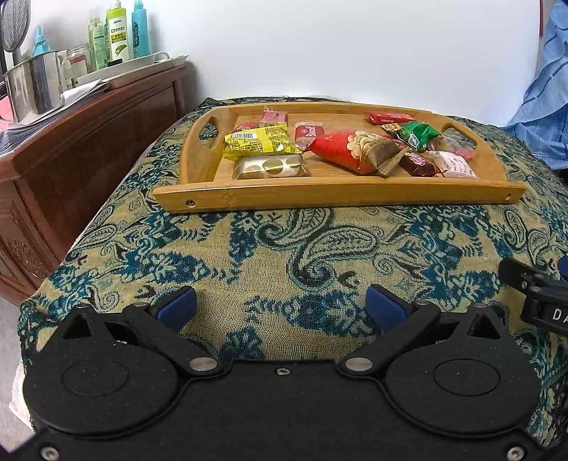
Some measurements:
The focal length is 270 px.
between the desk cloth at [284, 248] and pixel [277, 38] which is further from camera It's pixel [277, 38].
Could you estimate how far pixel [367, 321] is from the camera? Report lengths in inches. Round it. The depth is 6 inches.
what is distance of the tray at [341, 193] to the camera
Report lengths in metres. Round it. Roughly 0.21 metres.
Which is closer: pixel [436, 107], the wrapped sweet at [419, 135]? Closer: the wrapped sweet at [419, 135]
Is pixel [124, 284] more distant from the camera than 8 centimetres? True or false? true
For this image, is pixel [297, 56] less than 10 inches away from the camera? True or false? false
